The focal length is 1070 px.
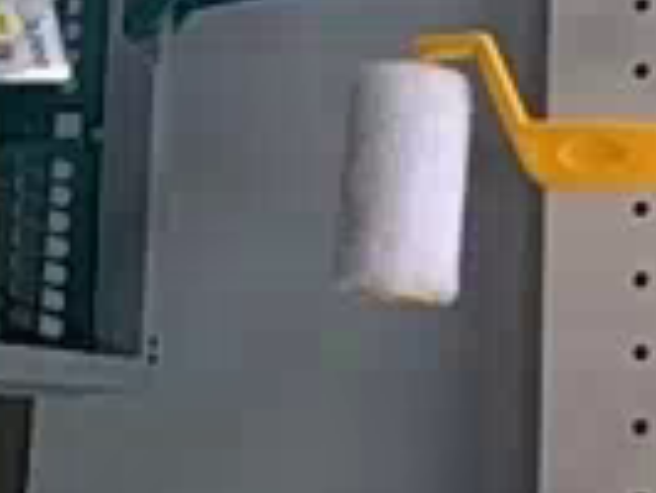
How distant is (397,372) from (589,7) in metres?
0.178

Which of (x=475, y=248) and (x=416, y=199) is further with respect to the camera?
(x=475, y=248)

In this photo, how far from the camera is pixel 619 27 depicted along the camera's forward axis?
1.424ft

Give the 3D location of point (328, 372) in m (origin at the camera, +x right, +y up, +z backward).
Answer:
(0.001, -0.057, -0.491)

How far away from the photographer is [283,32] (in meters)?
0.538

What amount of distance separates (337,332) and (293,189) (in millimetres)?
72

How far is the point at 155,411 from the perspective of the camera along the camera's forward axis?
523mm

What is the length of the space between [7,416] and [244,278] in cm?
13.0

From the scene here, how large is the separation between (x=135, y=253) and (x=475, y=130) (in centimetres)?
18.2

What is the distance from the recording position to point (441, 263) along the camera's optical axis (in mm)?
368

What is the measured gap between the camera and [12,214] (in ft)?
1.307

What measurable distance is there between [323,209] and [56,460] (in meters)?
0.175

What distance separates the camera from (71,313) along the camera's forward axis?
0.376 m

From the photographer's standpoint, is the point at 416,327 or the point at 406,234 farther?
the point at 416,327

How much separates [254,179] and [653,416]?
0.227 metres

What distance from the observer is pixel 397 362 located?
0.478 meters

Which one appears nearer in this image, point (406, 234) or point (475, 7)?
point (406, 234)

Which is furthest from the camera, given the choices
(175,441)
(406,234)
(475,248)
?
(175,441)

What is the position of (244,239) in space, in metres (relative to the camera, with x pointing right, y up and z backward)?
(-0.036, 0.003, -0.522)

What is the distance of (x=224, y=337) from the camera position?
51.5 cm

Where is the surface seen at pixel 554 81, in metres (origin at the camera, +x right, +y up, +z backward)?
(0.094, 0.069, -0.440)

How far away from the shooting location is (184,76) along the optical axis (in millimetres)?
554

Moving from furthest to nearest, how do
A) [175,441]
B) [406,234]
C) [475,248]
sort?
[175,441], [475,248], [406,234]
